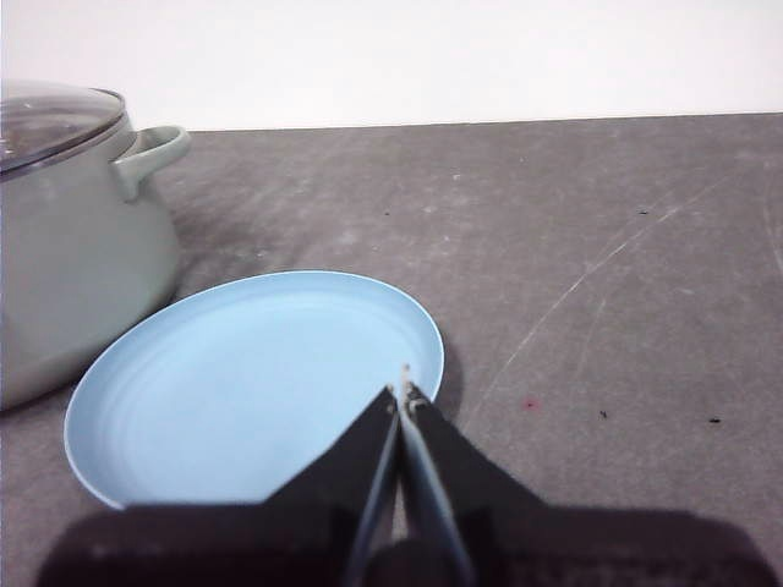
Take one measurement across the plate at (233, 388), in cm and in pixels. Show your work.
Real size ≈ 20.1 cm
Edges: (82, 482), (401, 292)
Size in the image = sqrt((401 - 82)^2 + (482 - 292)^2) = 371 px
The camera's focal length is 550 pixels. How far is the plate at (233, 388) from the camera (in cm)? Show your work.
Depth = focal length * real size / size in the image = 550 * 20.1 / 371 = 29.8 cm
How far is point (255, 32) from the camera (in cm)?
73.4
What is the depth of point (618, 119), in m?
0.708
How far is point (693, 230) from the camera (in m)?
0.443
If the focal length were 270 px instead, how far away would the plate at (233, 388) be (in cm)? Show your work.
Depth = focal length * real size / size in the image = 270 * 20.1 / 371 = 14.6 cm
